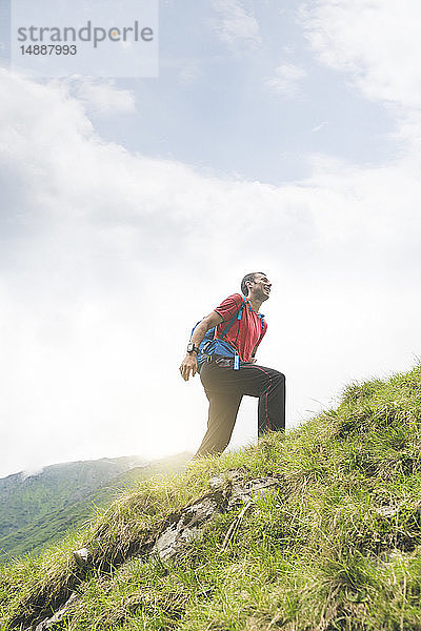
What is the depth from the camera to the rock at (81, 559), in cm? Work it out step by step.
Opposite edges: (78, 549), (84, 567)
Real size parallel to the image plane ≈ 21.4 cm
Apparent size = √((84 − 78)² + (567 − 549)²) = 19 px
Focal length ≈ 440 px
Distance = focal length × real size / apparent size = 440 × 21.4 / 19 = 495.6 cm
